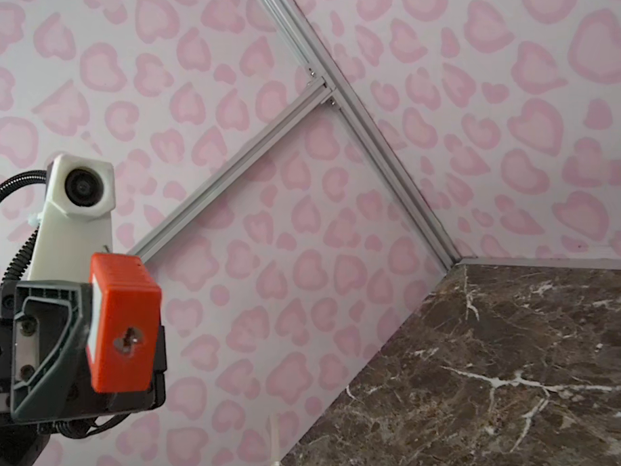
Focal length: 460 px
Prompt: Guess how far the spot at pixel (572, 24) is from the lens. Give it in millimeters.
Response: 510 mm

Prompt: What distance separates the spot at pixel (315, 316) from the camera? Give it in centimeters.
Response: 83.7 cm

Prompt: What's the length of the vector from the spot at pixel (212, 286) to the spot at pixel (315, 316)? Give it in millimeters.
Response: 199 mm

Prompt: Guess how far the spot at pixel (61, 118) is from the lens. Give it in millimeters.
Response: 686 mm

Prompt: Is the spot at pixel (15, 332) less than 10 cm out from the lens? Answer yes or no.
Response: No

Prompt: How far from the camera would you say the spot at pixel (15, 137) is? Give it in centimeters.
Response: 66.0 cm

